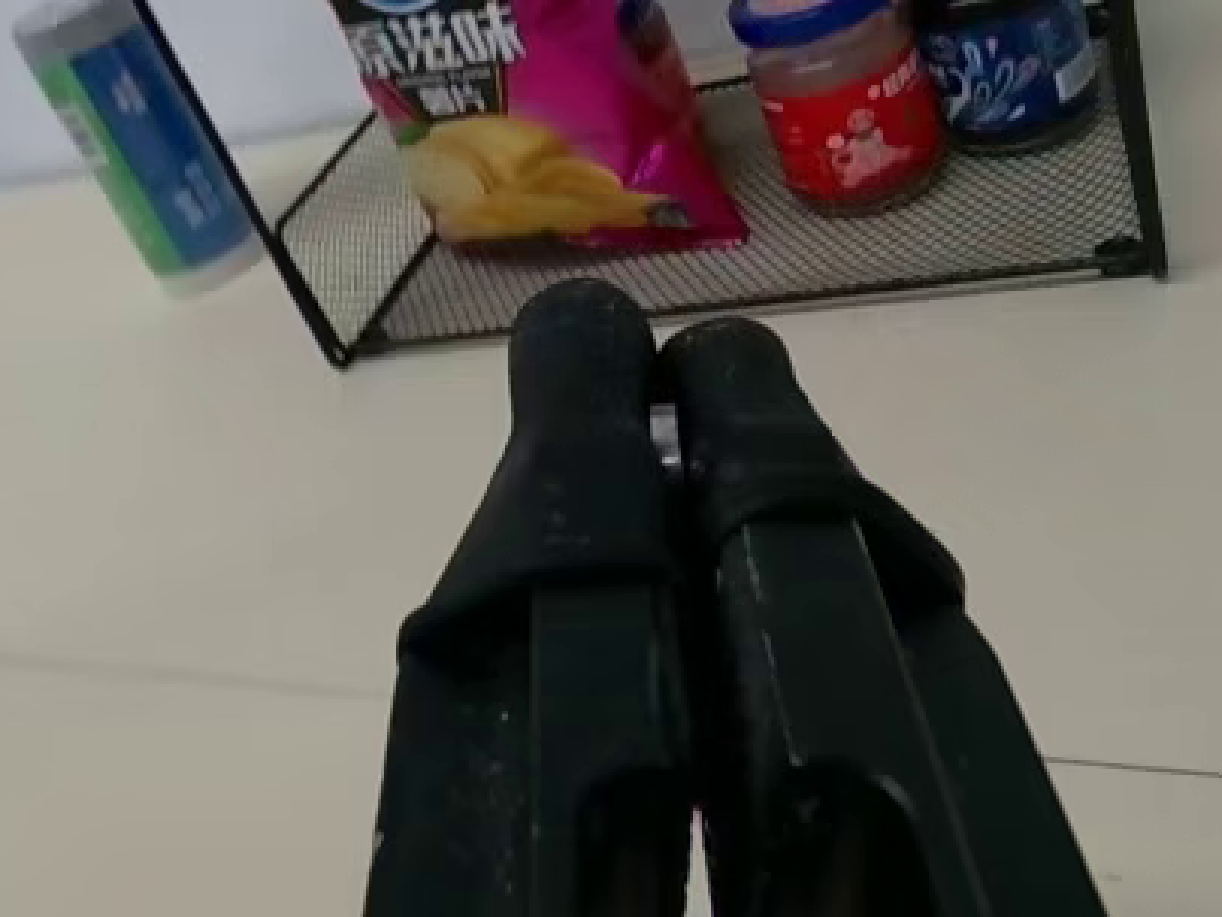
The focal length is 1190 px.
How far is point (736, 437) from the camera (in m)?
0.080
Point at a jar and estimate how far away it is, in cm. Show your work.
Pixel: (839, 80)
Edges: (764, 110), (917, 54)
Size in pixels = sqrt((917 - 764)**2 + (110 - 54)**2) = 163 px
Physical size ~ 5.6 cm
Depth = focal length * physical size / size in pixels = 1190 * 5.6 / 163 = 40.9 cm
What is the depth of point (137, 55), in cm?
55.1
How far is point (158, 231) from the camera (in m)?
0.580
